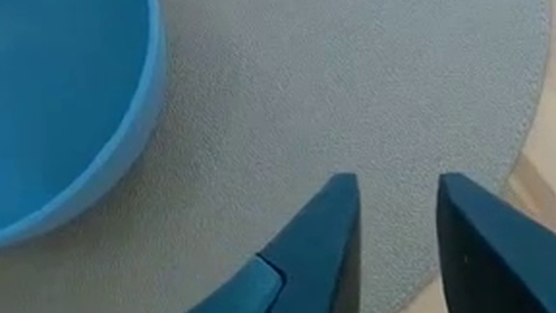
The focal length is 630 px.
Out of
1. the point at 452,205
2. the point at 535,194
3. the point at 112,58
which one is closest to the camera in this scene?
the point at 452,205

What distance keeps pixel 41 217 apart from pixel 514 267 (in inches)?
7.06

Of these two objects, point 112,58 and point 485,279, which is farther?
point 112,58

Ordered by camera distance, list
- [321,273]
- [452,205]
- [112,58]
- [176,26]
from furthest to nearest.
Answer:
[176,26] → [112,58] → [452,205] → [321,273]

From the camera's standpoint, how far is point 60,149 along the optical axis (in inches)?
11.50

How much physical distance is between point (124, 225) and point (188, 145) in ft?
0.144

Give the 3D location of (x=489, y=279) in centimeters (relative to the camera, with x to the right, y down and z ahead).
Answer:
(2.7, 1.6, 8.0)

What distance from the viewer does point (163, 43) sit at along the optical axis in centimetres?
23.4

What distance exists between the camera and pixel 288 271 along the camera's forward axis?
0.072 meters

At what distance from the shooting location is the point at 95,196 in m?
0.237

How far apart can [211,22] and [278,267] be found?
25.0cm

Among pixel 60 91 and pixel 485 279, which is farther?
pixel 60 91

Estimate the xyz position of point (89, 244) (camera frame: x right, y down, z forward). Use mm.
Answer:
(-81, 38, 290)

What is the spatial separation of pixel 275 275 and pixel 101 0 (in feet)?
0.780

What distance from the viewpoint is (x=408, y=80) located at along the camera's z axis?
286 mm

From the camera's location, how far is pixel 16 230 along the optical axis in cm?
21.8

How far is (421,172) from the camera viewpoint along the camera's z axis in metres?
0.274

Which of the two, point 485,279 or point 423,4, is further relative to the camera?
point 423,4

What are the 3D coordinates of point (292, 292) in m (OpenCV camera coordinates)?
(0.002, 0.014, 0.068)

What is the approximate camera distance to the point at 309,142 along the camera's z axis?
0.938 feet

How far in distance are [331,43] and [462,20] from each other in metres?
0.064

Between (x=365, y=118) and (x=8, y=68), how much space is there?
16.6cm

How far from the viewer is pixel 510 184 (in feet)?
0.879
